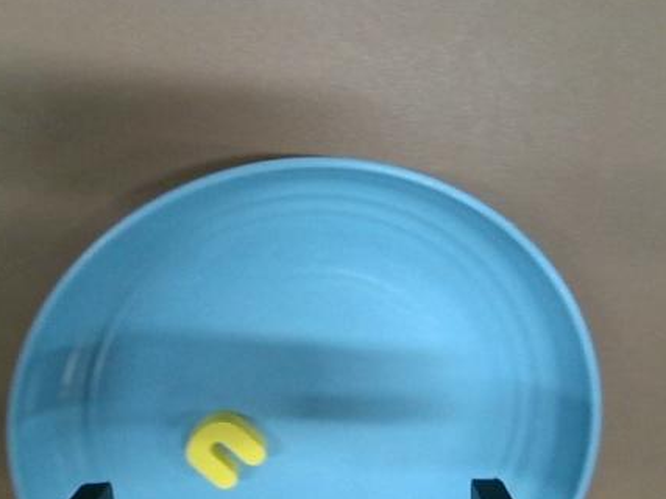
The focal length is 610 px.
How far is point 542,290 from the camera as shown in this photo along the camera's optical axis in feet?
0.66

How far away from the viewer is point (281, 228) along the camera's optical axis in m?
0.20

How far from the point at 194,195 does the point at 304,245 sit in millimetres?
42

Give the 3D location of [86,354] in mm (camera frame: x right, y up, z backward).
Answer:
(-81, -34, -196)

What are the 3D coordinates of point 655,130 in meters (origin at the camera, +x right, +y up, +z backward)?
(0.111, 0.041, -0.207)

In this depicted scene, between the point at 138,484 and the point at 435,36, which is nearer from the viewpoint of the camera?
the point at 435,36

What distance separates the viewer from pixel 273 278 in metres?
0.20

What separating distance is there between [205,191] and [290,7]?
6.4 centimetres

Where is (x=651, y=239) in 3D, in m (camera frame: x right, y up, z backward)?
(0.115, 0.004, -0.216)

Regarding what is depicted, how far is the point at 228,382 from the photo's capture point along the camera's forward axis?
0.691 ft

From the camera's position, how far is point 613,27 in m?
0.20

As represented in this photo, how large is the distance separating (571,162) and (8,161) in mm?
186

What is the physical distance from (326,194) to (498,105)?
0.07 metres

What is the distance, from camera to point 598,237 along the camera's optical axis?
0.21m

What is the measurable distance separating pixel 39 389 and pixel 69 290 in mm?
36

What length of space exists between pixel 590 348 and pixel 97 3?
0.625 feet

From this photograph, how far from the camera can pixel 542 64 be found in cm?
19.9

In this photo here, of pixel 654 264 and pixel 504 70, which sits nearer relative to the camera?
pixel 504 70

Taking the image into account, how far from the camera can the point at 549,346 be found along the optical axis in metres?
0.21

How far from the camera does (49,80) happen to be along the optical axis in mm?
187
